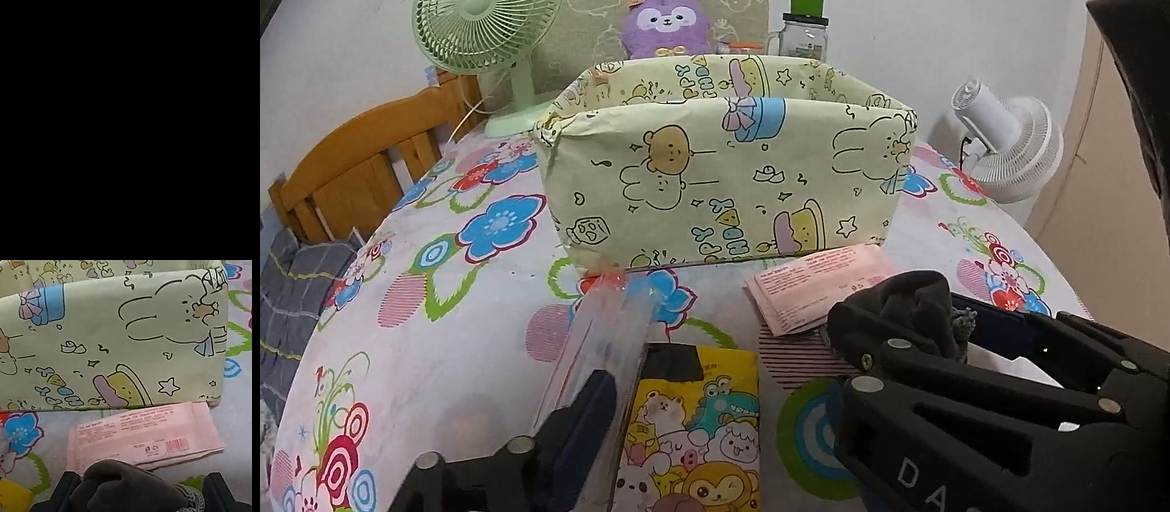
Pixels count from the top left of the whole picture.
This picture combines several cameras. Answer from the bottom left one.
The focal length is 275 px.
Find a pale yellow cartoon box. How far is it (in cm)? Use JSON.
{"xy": [94, 344], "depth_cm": 14.9}
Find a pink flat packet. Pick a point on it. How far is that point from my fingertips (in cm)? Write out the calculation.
Where the fingertips would meet: at (144, 484), depth ≈ 12.9 cm
Pink flat packet: at (144, 435), depth ≈ 16.2 cm
Forward = object depth - fingertip depth = 16.2 - 12.9 = 3.3 cm
Right of the fingertips ≈ 0.0 cm
Down from the fingertips ≈ -2.1 cm
Distance = sqrt(forward^2 + right^2 + down^2) = sqrt(3.3^2 + 0.0^2 + (-2.1)^2) = 3.9 cm
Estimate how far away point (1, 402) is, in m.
0.196
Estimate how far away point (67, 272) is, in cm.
25.2
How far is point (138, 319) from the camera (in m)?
0.136
